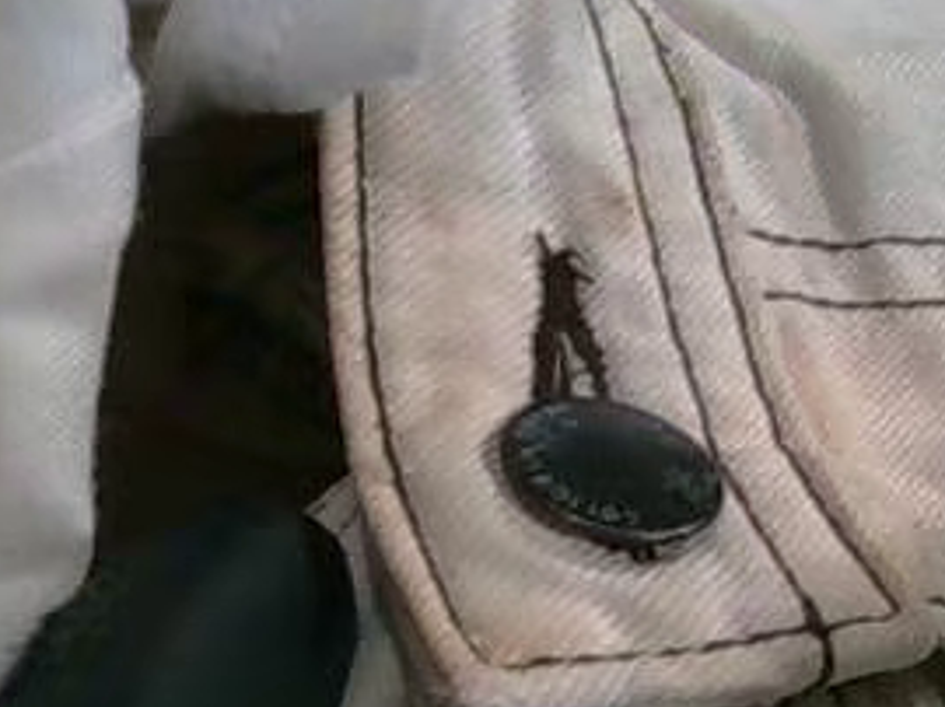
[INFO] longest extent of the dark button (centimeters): 1.6
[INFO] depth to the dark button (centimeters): 10.1
